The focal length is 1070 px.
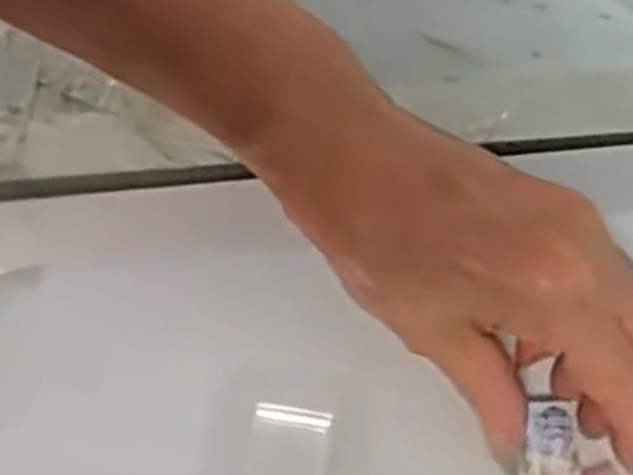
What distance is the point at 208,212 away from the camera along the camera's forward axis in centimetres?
37.4

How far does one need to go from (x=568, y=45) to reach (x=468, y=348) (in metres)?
0.151

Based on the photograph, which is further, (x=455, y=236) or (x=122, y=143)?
(x=122, y=143)

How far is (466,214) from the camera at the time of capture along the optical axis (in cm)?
29.3

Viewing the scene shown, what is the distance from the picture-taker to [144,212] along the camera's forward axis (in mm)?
375

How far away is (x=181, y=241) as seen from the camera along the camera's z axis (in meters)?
0.370

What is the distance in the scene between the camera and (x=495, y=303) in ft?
0.957

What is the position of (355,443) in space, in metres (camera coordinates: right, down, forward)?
(0.013, 0.067, 0.348)

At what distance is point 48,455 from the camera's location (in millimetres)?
342

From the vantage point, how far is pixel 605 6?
0.413 m

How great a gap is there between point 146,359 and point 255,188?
7.1 cm

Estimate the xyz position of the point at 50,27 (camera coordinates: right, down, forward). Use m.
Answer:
(-0.075, -0.059, 0.301)

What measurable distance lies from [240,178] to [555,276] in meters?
0.133

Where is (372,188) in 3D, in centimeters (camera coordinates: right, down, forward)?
(1.5, -1.3, 29.2)

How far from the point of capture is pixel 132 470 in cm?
34.3

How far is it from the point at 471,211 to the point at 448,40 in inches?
5.31

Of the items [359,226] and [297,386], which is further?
[297,386]

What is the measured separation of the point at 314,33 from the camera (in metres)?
0.305

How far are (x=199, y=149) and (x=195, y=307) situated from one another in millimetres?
60

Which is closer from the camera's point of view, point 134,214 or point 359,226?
point 359,226

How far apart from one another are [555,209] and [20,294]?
181 mm
